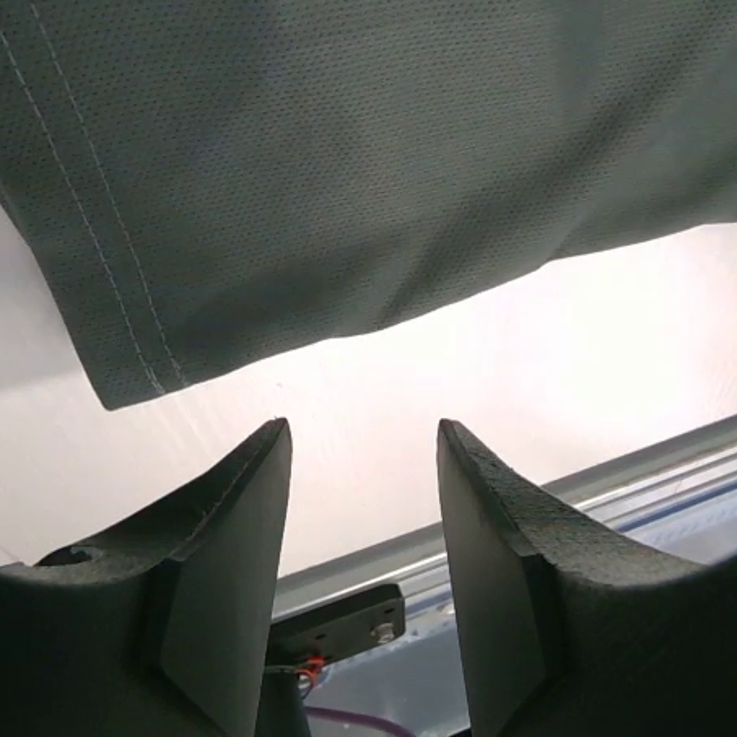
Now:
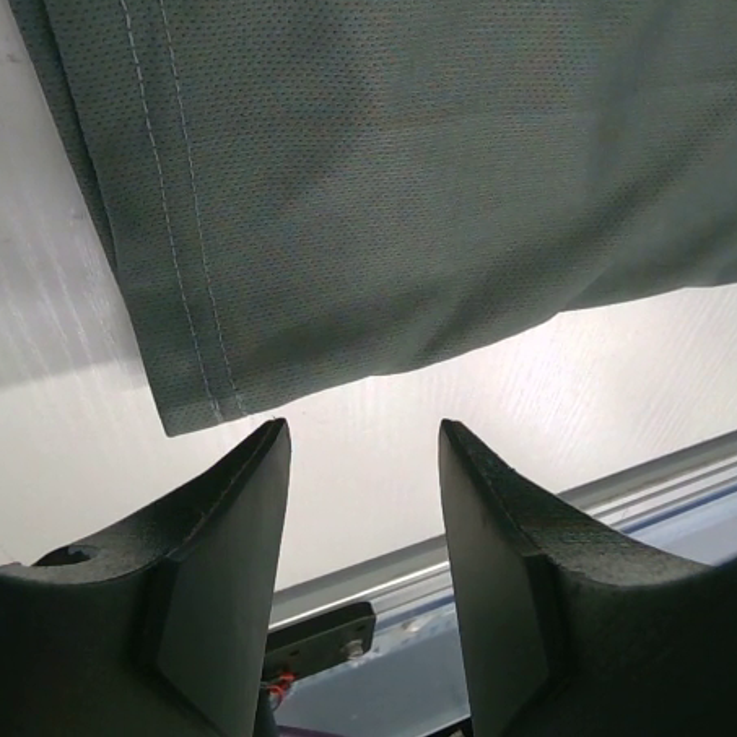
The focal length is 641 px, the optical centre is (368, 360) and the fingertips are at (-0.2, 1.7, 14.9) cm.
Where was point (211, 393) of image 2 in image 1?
[145, 361]
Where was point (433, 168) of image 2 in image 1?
[364, 93]
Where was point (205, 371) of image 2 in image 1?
[136, 338]
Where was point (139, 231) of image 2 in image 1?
[32, 185]
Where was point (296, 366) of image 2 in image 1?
[240, 330]
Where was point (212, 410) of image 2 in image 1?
[149, 380]
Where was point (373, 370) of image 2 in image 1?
[331, 331]
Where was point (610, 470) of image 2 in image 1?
[656, 439]
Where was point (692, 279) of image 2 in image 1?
[710, 213]
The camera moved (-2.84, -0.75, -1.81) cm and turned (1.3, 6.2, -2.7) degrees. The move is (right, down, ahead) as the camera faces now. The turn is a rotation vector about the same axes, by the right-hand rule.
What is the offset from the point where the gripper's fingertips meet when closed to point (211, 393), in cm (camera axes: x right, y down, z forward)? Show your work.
In image 1: (145, 361)
Lens distortion: small
Corrected for the turn = (145, 361) rotated by (-1.3, -6.2, 2.7) degrees = (64, 363)
Shift in x = 64 - 211 = -147 px
Pixels from centre = 64 - 368 = -304 px
Depth = (focal length × move right - pixels from centre × move ahead) / shift = (641 × (-2.84) - (-304) × (-1.81)) / (-147) = (-1820.44 - 550.24) / (-147) = -2370.68 / (-147) = 16.1 cm
Right of the camera = (x - centre x) × depth / focal length = (211 - 368) × 16.1 / 641 = -3.9 cm
Down from the camera = (y - centre y) × depth / focal length = (393 - 360) × 16.1 / 641 = 0.8 cm
Offset = (right, down, depth) - fingertips = (-3.9, 0.8, 16.1) - (-0.2, 1.7, 14.9) = (-3.7, -0.9, 1.2) cm
Would closing now pinch that exact spot? maybe
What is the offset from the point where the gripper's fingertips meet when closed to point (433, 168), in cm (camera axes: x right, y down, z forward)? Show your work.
In image 1: (364, 93)
Lens distortion: small
Corrected for the turn = (364, 93) rotated by (-1.3, -6.2, 2.7) degrees = (307, 107)
Shift in x = 307 - 433 = -126 px
Pixels from centre = 307 - 368 = -61 px
Depth = (focal length × move right - pixels from centre × move ahead) / shift = (641 × (-2.84) - (-61) × (-1.81)) / (-126) = (-1820.44 - 110.41) / (-126) = -1930.85 / (-126) = 15.3 cm
Right of the camera = (x - centre x) × depth / focal length = (433 - 368) × 15.3 / 641 = 1.6 cm
Down from the camera = (y - centre y) × depth / focal length = (168 - 360) × 15.3 / 641 = -4.6 cm
Offset = (right, down, depth) - fingertips = (1.6, -4.6, 15.3) - (-0.2, 1.7, 14.9) = (1.8, -6.3, 0.4) cm
Would closing now pinch that exact spot? no
